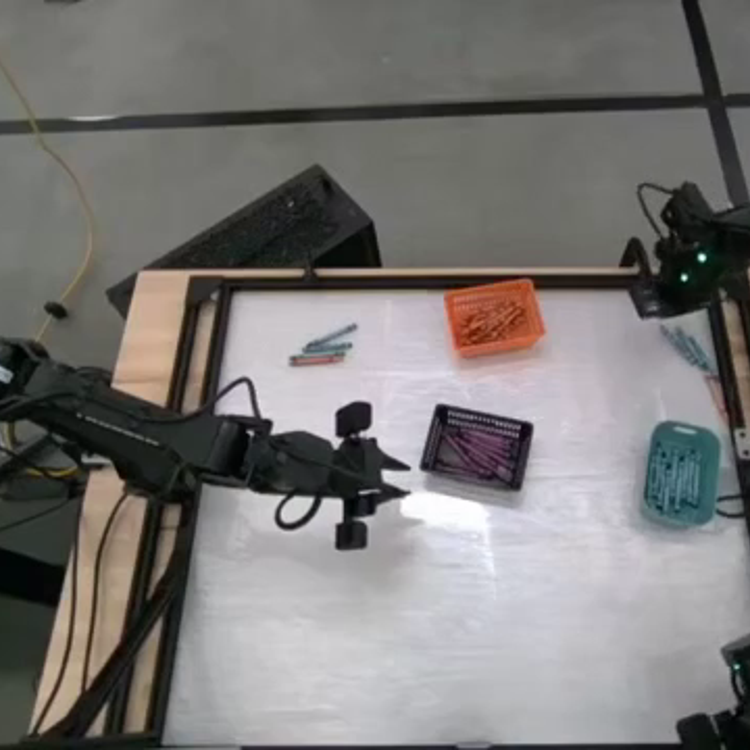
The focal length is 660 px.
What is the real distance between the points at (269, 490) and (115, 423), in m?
0.180
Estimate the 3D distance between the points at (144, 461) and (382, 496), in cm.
32.6
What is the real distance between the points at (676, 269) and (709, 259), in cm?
8.9
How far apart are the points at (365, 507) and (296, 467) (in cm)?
14.7
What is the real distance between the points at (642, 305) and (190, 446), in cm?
66.2
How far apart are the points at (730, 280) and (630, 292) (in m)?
0.160
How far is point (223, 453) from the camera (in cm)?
73.6
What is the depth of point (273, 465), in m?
0.714
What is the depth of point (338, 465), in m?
0.788
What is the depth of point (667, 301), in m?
1.025
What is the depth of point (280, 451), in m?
0.702
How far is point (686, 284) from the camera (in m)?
0.989
